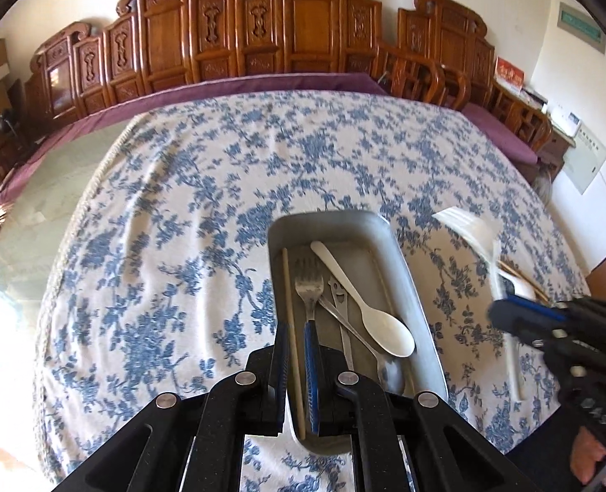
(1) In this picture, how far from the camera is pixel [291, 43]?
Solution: ~94.0cm.
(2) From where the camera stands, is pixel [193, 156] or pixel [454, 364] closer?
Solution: Pixel [454, 364].
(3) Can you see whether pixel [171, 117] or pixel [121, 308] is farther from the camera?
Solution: Pixel [171, 117].
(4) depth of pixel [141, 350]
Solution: ~20.6cm.
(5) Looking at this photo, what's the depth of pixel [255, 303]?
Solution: ~24.7cm.
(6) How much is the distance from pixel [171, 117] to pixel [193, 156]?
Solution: ~23.0cm.
